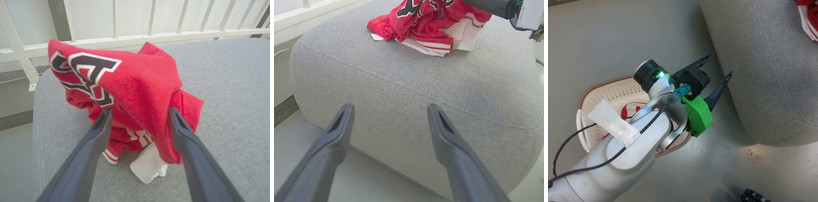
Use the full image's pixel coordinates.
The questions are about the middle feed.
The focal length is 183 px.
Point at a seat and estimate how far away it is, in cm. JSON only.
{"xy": [415, 82], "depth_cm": 31.6}
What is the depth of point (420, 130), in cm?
31.7
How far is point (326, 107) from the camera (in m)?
0.41
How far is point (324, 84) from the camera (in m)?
0.38
